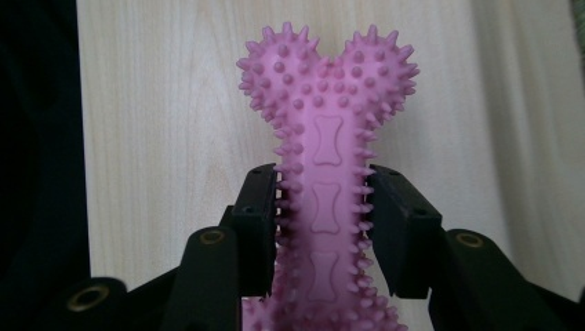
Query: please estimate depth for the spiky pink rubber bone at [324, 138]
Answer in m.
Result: 0.080
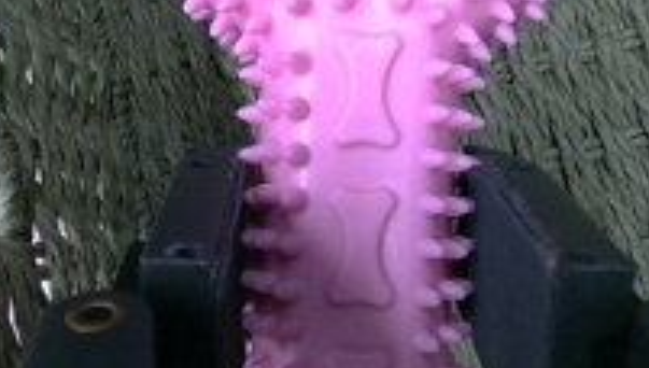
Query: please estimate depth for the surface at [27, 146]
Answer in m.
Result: 0.130
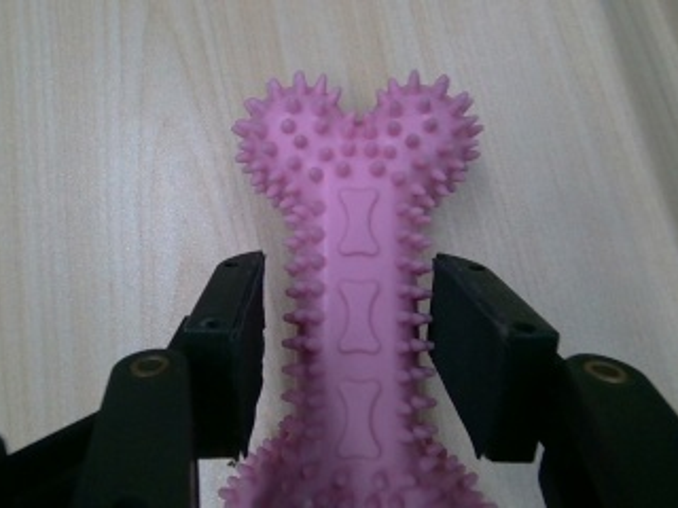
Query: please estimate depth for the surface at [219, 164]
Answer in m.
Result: 0.133
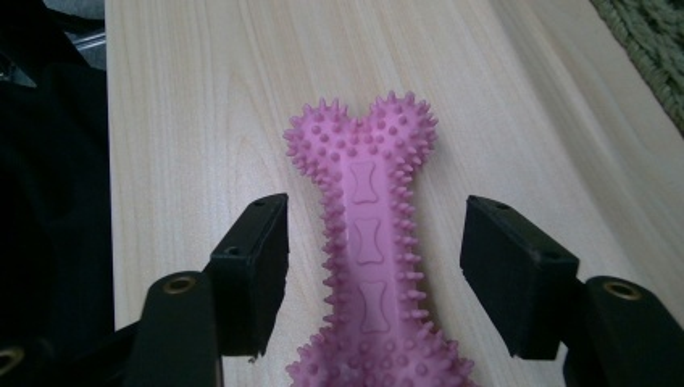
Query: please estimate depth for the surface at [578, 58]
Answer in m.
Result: 0.158
